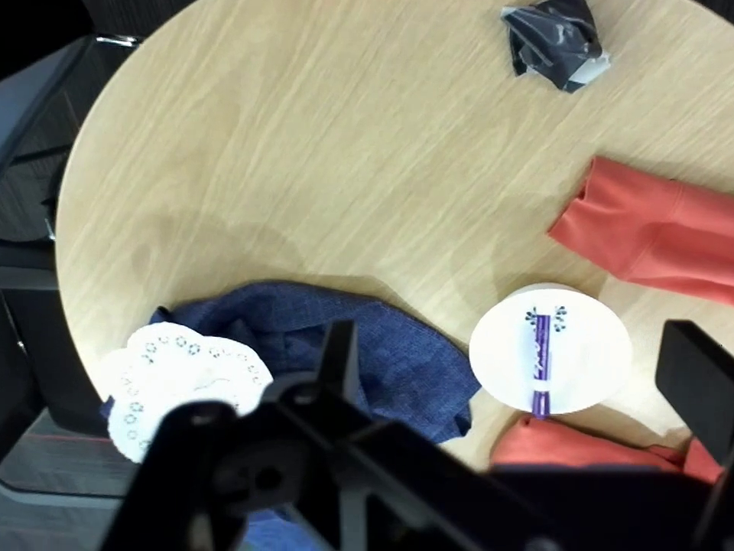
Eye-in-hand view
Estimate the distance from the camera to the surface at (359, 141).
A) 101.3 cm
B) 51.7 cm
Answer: B) 51.7 cm
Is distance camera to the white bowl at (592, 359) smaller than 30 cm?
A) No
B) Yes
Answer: A) No
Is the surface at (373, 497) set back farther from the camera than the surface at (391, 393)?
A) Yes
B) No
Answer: B) No
